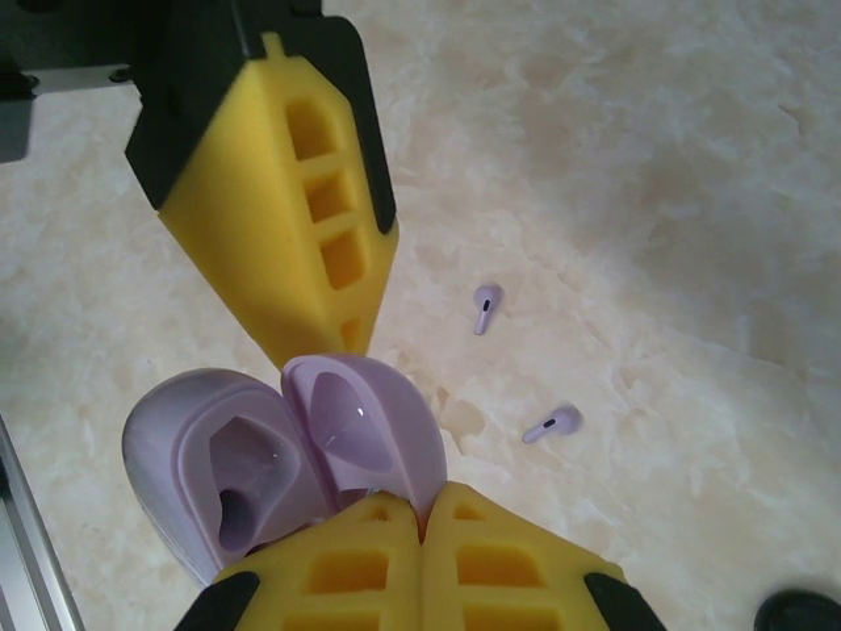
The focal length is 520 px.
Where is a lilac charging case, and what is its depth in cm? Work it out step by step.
Pixel: (234, 466)
Edges: (137, 496), (428, 408)
Size in pixels = √((428 − 137)² + (496 − 408)²) = 304 px
Physical size ≈ 4.6 cm
Distance from the camera = focal length × physical size ÷ size in pixels = 520 × 4.6 ÷ 304 = 7.9 cm
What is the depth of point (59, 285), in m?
0.43
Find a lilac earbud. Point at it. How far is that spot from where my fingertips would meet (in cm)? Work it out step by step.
Where the fingertips would meet: pixel (424, 516), depth ≈ 9.3 cm
Lilac earbud: pixel (489, 295), depth ≈ 34.4 cm
Forward = object depth − fingertip depth = 34.4 − 9.3 = 25.1 cm
Right of the fingertips ≈ 4.5 cm
Down from the fingertips ≈ -5.3 cm
Straight-line distance = √(forward² + right² + down²) = √(25.1² + 4.5² + (-5.3)²) = 26.0 cm
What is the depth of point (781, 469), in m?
0.29
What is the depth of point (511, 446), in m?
0.32
